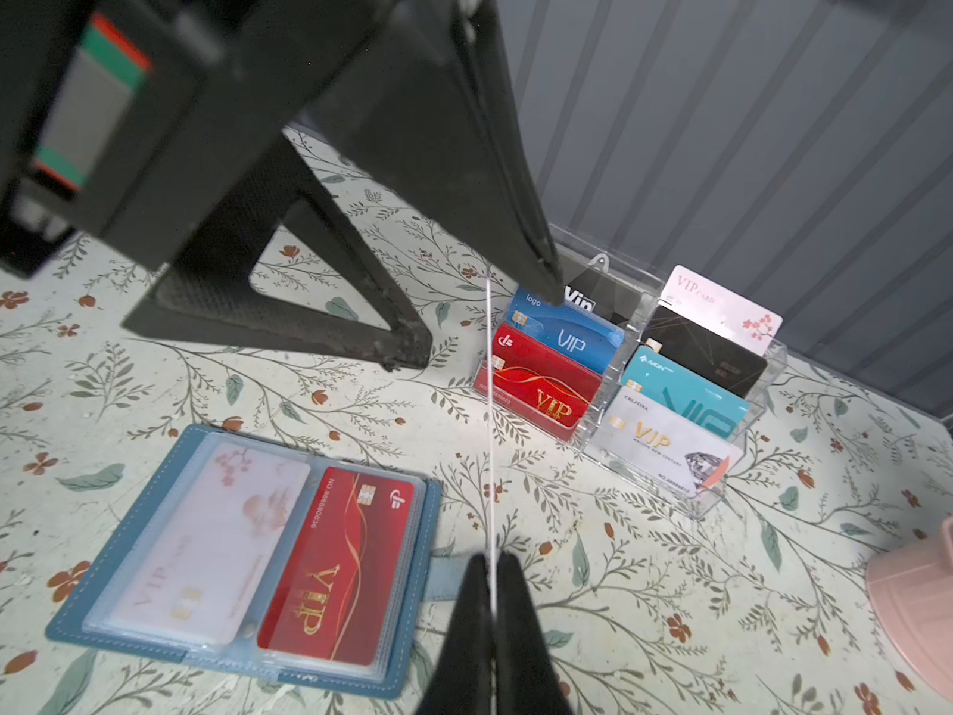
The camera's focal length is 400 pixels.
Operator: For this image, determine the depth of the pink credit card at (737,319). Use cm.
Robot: Depth: 30.3 centimetres.
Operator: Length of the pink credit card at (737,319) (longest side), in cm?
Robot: It's about 8.6 centimetres long.
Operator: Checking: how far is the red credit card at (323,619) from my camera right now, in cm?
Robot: It's roughly 19.6 centimetres from the lens.
